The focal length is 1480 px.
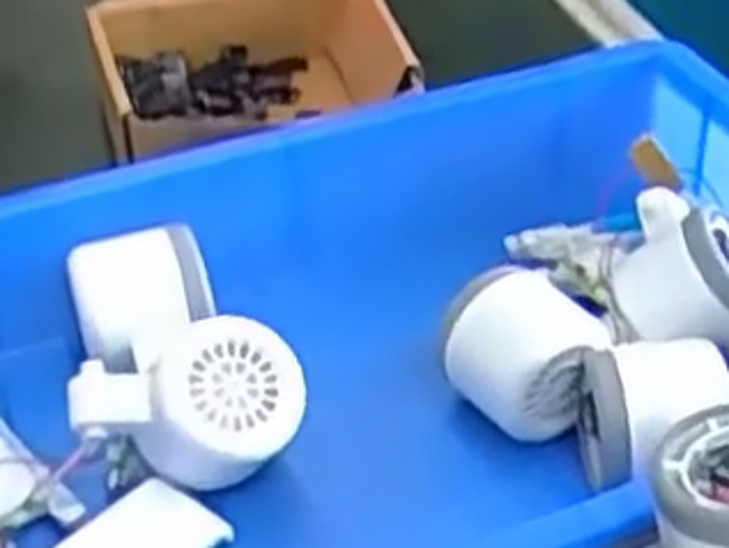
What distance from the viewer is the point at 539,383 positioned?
1.953ft

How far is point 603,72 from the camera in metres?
0.73

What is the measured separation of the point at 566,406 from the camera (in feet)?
1.97

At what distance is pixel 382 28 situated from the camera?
2.870 ft

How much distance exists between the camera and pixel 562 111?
0.73 m

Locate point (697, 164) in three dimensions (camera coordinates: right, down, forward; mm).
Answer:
(166, -54, 725)

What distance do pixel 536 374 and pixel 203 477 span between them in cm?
13.8

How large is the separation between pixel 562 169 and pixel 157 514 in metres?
0.28

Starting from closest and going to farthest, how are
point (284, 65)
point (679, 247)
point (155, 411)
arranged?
1. point (155, 411)
2. point (679, 247)
3. point (284, 65)

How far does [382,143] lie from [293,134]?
45 millimetres

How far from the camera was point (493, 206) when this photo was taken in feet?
2.39

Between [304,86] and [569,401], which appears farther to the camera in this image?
[304,86]

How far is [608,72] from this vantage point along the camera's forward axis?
2.405 ft

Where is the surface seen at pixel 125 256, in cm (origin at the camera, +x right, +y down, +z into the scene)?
(-10.2, -0.7, 65.0)

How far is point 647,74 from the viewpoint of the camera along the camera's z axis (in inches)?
28.84

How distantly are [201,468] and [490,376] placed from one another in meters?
0.12

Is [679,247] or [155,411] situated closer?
[155,411]

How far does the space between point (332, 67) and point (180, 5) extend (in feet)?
0.31

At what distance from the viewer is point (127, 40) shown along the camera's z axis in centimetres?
87.2

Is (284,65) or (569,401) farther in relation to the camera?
(284,65)

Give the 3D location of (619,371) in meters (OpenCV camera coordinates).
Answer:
(0.102, 0.039, 0.581)

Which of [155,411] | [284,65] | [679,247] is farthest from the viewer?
[284,65]

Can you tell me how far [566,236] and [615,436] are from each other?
0.450 ft
